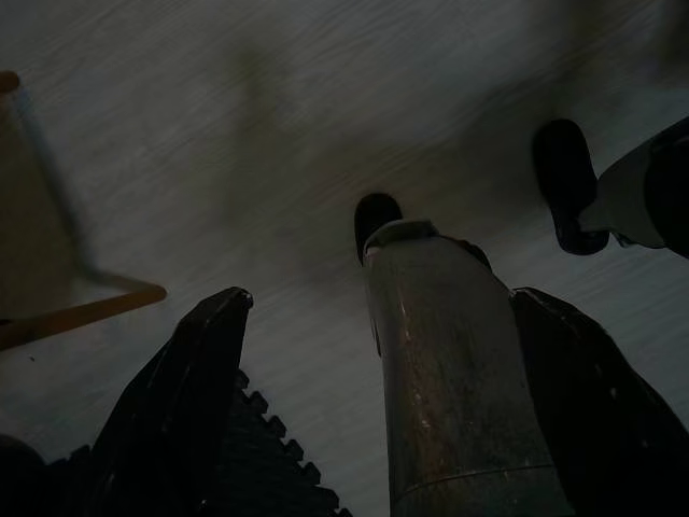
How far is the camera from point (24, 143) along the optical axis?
2.020ft

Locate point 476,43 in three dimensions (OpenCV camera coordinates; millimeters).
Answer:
(164, -274, 569)

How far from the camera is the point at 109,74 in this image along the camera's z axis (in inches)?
23.33

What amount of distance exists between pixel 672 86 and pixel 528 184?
8.68 inches

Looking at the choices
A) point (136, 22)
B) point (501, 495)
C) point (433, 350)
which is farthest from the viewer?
point (136, 22)

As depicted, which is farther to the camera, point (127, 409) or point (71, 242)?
point (71, 242)

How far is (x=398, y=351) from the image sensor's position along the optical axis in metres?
0.156

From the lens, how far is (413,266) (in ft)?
0.708

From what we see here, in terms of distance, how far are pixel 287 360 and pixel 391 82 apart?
0.424 m

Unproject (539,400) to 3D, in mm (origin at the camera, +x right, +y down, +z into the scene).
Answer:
(40, 31, 93)

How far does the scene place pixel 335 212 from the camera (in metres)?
0.616

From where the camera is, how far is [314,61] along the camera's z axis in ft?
1.896

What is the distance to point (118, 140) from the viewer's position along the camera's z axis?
60.7 cm

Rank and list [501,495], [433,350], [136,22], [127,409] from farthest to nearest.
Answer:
[136,22] → [433,350] → [501,495] → [127,409]

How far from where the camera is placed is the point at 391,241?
0.969ft

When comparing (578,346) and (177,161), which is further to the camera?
(177,161)

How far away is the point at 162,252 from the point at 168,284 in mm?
49

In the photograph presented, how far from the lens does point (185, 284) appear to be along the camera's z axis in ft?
2.103

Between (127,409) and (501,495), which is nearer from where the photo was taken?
(127,409)

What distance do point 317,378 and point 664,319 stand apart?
519 millimetres

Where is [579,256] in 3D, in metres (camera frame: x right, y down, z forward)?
(0.328, 0.005, 0.622)

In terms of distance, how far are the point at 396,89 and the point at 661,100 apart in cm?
35.3

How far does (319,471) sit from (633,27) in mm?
781
